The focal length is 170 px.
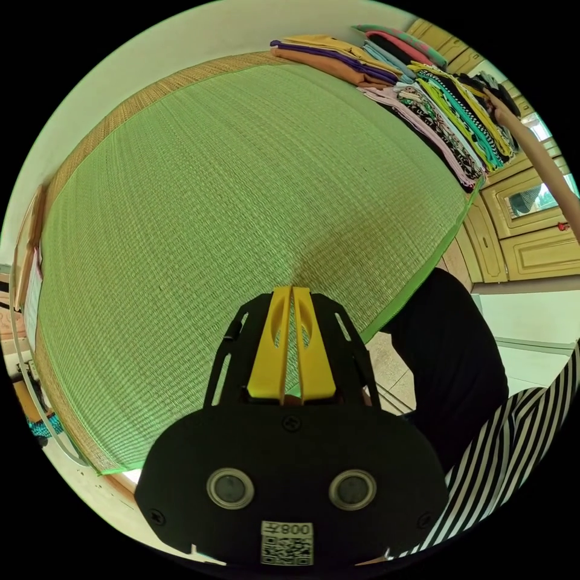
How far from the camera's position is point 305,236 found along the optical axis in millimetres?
189

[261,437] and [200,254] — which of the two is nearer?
[261,437]

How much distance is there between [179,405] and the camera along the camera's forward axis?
6.13 inches

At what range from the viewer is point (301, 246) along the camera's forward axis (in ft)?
0.616

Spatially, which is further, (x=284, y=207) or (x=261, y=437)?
(x=284, y=207)

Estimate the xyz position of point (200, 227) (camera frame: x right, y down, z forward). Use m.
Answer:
(-0.108, -0.080, 0.176)

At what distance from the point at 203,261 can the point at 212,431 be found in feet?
0.560

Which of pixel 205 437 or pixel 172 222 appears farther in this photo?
pixel 172 222

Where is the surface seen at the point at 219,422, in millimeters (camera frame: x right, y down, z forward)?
(-25, 44, 46)

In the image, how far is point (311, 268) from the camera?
0.187 m

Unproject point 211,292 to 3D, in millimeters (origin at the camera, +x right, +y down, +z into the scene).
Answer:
(-86, -3, 173)

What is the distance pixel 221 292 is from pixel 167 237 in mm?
103

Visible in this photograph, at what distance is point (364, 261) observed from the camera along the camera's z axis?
195 mm

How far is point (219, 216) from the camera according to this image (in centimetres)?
17.8

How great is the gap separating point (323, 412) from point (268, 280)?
14.6cm

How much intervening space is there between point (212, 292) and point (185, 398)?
0.134 metres

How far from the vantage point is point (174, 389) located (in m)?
0.157

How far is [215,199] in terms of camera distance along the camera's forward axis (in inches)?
6.90

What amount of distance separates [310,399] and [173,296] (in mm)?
182

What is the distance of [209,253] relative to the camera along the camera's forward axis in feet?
0.575

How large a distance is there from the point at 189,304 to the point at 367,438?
192mm
